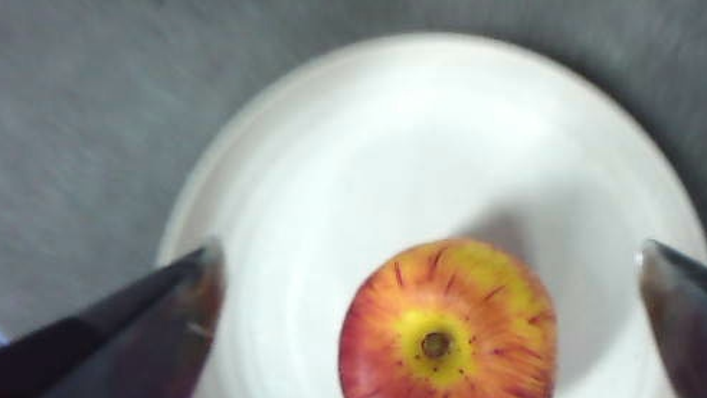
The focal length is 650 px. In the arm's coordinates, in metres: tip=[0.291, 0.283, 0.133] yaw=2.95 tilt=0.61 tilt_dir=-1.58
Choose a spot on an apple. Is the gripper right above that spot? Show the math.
Apple: pixel (448, 364)
Going straight down, the gripper lands at: (457, 267)
Offset right in the picture ~ -0.002 m
Offset up in the picture ~ -0.026 m
Picture right, in the arm's axes = (cos(yaw), sin(yaw)) = (cos(2.95), sin(2.95)) = (-0.982, 0.190)
Picture up, in the arm's axes = (-sin(yaw), cos(yaw)) = (-0.190, -0.982)
Move = offset right * picture right + offset up * picture up = -0.002 * (-0.982, 0.190) + (-0.026) * (-0.190, -0.982) = (0.007, 0.025) m
Target = tip + move = (0.291, 0.283) + (0.007, 0.025) = (0.298, 0.308) m
Length of the move = sqrt(0.007**2 + 0.025**2) = 0.026 m
Lined up (within 0.02 m)? 0.026 >= 0.02, so no
